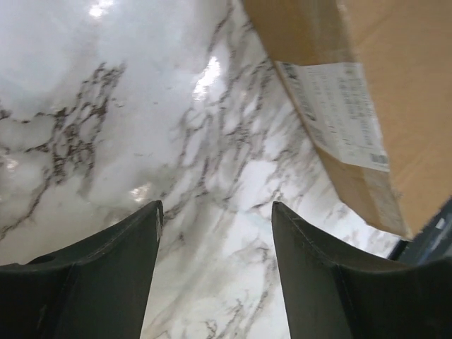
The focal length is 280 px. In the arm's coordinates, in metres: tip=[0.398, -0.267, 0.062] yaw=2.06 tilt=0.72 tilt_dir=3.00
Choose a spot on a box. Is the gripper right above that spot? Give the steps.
Box: pixel (363, 65)
Where the gripper would land: (190, 184)
Gap right in the image: about 0.056 m
Gap up in the image: about 0.071 m
Image right, in the arm's axes = (cos(yaw), sin(yaw)) = (cos(2.06), sin(2.06)) = (-0.470, 0.883)
Image up, in the arm's axes = (-sin(yaw), cos(yaw)) = (-0.883, -0.470)
Move = gap right * image right + gap up * image up = 0.056 * (-0.470, 0.883) + 0.071 * (-0.883, -0.470) = (-0.089, 0.016) m
Goal = tip + move = (0.398, -0.267) + (-0.089, 0.016) = (0.309, -0.251) m
Length of the move = sqrt((-0.089)^2 + 0.016^2) = 0.090 m
Lined up (within 0.02 m)? 0.090 >= 0.02, so no
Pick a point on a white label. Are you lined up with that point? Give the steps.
White label: pixel (330, 92)
Where the gripper would land: (190, 184)
Gap right in the image: about 0.065 m
Gap up in the image: about 0.059 m
Image right, in the arm's axes = (cos(yaw), sin(yaw)) = (cos(2.06), sin(2.06)) = (-0.470, 0.883)
Image up, in the arm's axes = (-sin(yaw), cos(yaw)) = (-0.883, -0.470)
Move = gap right * image right + gap up * image up = 0.065 * (-0.470, 0.883) + 0.059 * (-0.883, -0.470) = (-0.083, 0.030) m
Goal = tip + move = (0.398, -0.267) + (-0.083, 0.030) = (0.315, -0.237) m
Length of the move = sqrt((-0.083)^2 + 0.030^2) = 0.088 m
Lined up (within 0.02 m)? 0.088 >= 0.02, so no
